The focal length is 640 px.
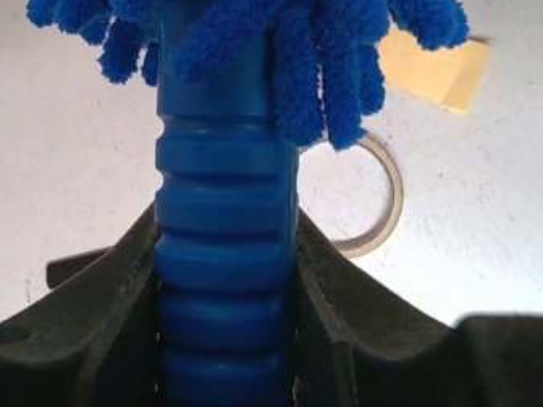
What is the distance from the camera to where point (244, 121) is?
0.348 feet

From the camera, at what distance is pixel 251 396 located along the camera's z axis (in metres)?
0.108

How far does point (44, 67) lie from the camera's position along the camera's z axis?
480mm

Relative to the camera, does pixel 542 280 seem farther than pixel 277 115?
Yes

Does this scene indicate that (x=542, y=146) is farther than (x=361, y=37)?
Yes

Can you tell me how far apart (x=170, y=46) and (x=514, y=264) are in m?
0.410

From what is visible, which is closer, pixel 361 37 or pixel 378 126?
pixel 361 37

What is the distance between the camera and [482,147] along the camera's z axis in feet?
1.524

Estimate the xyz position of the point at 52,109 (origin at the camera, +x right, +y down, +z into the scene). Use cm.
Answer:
(-17.0, -7.3, 47.9)

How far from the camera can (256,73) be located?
10.4cm

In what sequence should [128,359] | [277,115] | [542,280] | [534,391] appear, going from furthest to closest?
[542,280]
[277,115]
[128,359]
[534,391]

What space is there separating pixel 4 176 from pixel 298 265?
429mm

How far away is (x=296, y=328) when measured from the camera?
0.359 ft

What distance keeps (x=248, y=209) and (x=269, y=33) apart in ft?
0.097

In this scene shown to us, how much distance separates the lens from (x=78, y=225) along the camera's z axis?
18.79 inches

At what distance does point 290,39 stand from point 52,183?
414 mm

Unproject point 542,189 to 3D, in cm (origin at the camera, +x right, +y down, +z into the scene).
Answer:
(19.1, -1.1, 46.3)

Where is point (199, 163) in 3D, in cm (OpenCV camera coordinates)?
(-1.2, -0.7, 10.6)

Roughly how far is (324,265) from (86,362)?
0.051m

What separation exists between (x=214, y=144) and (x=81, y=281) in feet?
0.099

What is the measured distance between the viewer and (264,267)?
108 mm

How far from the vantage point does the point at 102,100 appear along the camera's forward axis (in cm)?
47.7

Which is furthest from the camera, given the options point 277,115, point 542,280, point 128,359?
point 542,280
